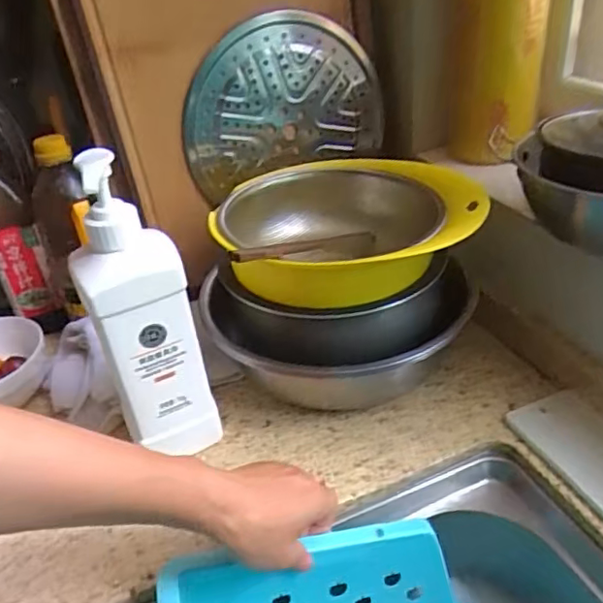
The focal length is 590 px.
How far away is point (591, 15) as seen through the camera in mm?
686

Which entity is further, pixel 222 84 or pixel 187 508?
pixel 222 84

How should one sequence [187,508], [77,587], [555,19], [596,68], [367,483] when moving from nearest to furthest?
[187,508] → [77,587] → [367,483] → [555,19] → [596,68]

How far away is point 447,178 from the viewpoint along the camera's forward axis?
1.943ft

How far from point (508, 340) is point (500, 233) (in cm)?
12.0

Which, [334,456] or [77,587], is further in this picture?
[334,456]

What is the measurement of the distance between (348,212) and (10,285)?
1.377 feet

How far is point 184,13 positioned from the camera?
665 millimetres

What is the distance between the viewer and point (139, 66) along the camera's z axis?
605mm

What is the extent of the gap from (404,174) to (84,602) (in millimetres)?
492

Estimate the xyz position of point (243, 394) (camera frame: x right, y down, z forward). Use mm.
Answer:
(-62, 99, 630)

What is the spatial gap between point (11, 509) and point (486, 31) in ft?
2.25

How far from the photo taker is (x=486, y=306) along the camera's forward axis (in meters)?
0.67

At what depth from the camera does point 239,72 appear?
65.5 cm

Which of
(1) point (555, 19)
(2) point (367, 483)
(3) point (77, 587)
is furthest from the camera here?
(1) point (555, 19)

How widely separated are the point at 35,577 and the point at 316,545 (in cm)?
22.9

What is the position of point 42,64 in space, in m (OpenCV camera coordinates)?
(-0.355, -0.324, 0.805)

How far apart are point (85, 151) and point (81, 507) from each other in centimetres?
25.1

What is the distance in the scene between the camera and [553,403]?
0.58 meters

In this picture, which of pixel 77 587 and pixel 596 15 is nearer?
pixel 77 587

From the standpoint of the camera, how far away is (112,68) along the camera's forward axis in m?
0.59

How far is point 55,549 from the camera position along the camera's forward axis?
19.53 inches

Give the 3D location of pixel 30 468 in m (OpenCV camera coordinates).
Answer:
(-0.144, 0.089, 0.313)
